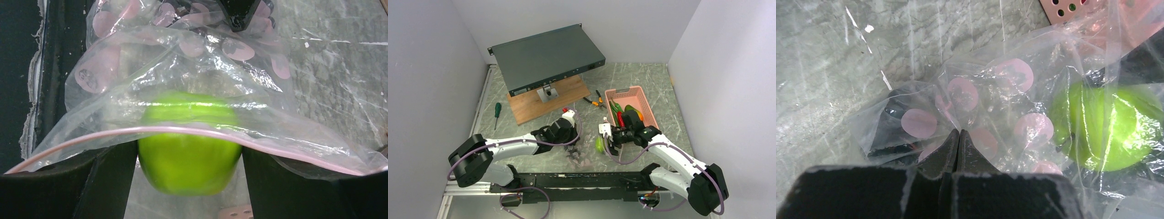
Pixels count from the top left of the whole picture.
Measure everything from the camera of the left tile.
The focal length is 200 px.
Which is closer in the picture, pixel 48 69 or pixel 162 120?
pixel 162 120

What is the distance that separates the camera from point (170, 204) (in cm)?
22.9

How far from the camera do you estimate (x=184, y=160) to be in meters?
0.12

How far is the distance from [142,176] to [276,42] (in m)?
0.23

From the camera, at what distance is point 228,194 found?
0.775ft

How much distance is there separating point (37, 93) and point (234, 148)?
232 mm

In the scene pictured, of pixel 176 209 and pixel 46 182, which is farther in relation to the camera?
pixel 176 209

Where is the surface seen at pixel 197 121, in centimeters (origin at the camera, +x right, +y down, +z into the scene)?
(0.0, 0.8, 12.2)

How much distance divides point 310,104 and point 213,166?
19.6 cm

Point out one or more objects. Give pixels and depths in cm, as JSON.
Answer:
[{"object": "green apple", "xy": [190, 168], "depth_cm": 11.8}]

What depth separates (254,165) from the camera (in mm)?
111

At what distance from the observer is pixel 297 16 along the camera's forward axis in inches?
10.35

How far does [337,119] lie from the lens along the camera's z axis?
0.26m

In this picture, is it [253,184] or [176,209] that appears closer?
[253,184]

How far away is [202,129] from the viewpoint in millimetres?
118

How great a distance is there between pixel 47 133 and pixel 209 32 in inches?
8.48

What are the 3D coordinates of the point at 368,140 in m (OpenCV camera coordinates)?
(0.223, 0.042, 0.257)

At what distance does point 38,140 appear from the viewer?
0.22 meters
